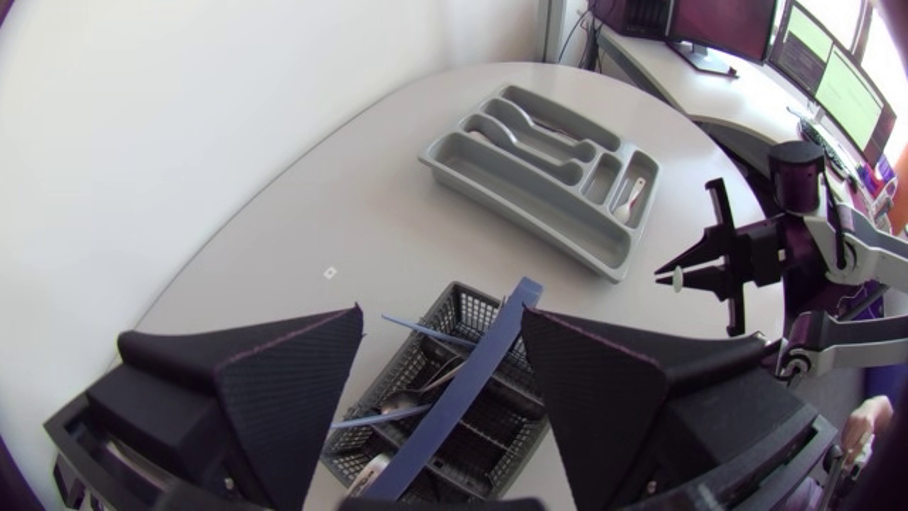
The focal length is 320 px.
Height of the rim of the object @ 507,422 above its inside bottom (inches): 4.1
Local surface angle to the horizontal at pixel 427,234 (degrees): 0
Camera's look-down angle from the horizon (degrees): 61
